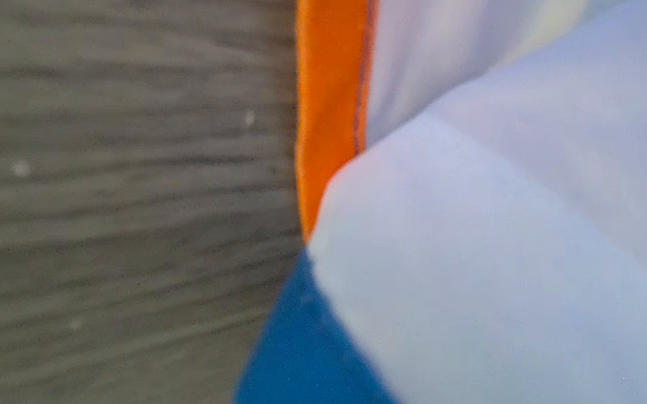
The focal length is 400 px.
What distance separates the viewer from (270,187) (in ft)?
0.19

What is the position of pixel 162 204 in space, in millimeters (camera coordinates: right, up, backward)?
(-19, 0, -54)

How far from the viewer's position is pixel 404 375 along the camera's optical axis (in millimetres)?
68

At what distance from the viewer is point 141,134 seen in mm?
49

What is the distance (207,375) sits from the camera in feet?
0.24

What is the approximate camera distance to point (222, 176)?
55mm

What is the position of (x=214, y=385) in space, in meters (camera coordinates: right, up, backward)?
(-0.017, -0.028, -0.076)

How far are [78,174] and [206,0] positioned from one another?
0.88 inches

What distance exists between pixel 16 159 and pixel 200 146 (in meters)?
0.02

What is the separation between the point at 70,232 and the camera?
0.173 feet

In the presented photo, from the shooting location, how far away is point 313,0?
0.157 feet

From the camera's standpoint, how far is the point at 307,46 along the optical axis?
50 millimetres

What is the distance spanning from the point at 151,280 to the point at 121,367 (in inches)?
0.55

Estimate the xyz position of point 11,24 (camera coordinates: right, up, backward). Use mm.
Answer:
(-27, 15, -40)

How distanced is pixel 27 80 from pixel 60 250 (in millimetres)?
19

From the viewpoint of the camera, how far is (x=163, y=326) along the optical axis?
6.4 centimetres
